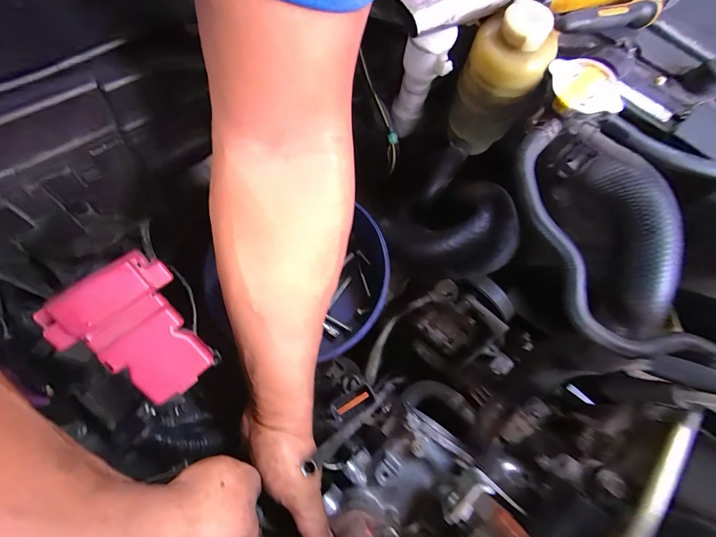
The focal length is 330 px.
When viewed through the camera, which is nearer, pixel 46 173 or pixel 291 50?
pixel 291 50

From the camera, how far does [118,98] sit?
0.797 feet

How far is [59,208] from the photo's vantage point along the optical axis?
0.266 metres

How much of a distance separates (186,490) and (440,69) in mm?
388

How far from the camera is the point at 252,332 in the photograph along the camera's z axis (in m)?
0.253

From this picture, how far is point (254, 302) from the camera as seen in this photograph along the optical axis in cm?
23.9

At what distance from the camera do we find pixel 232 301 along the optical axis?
0.254m

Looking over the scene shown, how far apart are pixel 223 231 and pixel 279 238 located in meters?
0.045

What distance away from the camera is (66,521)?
154 millimetres

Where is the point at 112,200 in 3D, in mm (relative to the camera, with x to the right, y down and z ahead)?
(-223, -62, 297)

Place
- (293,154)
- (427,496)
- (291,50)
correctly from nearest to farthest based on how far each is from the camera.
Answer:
(291,50), (293,154), (427,496)

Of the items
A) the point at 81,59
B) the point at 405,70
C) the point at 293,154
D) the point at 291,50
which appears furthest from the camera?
the point at 405,70

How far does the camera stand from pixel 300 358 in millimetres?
259

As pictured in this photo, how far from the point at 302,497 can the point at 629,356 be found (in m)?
0.258

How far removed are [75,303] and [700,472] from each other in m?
0.403

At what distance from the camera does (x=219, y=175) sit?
222 millimetres

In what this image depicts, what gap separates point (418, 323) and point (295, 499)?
0.851ft

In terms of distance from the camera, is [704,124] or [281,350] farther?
[704,124]

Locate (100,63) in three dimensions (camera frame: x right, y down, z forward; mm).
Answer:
(-179, -142, 228)

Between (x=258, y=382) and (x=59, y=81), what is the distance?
25.4 cm

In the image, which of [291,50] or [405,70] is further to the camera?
[405,70]

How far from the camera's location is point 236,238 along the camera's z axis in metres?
0.227

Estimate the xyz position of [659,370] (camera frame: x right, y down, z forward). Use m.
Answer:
(0.200, 0.068, 0.218)
